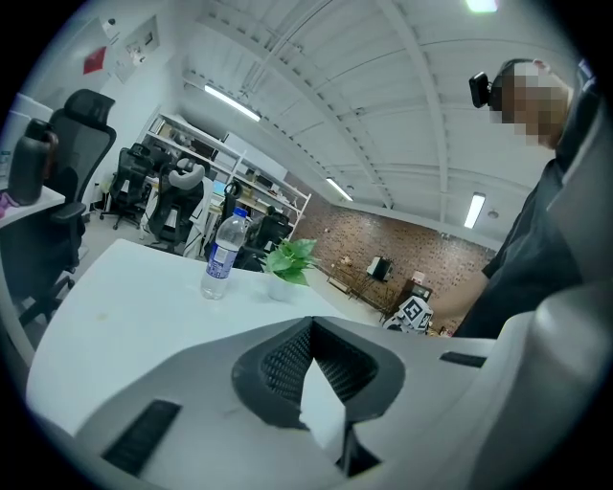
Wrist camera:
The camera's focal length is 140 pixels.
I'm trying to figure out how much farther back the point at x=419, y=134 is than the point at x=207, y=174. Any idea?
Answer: 36 cm
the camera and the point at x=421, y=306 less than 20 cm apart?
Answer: no
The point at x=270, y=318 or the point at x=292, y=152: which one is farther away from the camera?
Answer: the point at x=292, y=152
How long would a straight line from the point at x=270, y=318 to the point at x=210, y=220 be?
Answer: 212 cm
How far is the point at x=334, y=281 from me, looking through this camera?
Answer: 393 cm
